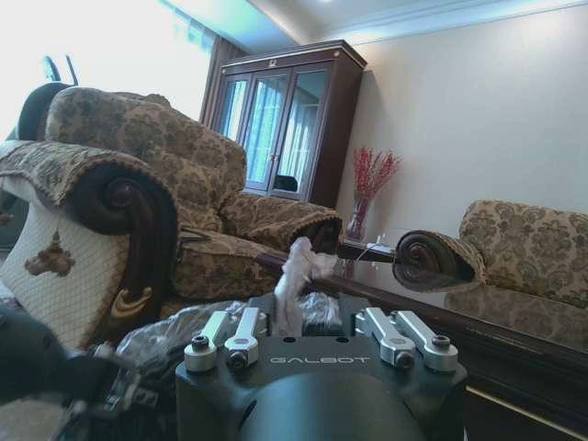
Tell me the distance from the camera to the point at (93, 21). A rough figure will do. Say it as you would aloud. Answer: Three hundred nine centimetres.
Tell me the distance from the camera to the point at (134, 233). A rough figure will do. Say it as you would aloud. Answer: Ninety-nine centimetres.
Tell me the distance from the camera to the point at (166, 290). A rough figure will do. Say it as you would aloud. Answer: One hundred eleven centimetres.
Tell me the distance from the camera to the point at (371, 162). A rough figure will do. Say it as you would aloud. Answer: Two hundred ninety-seven centimetres.
Tell me the distance from the camera to the point at (92, 220). A rough figure will do. Say it as you would aloud. Answer: Ninety-one centimetres.
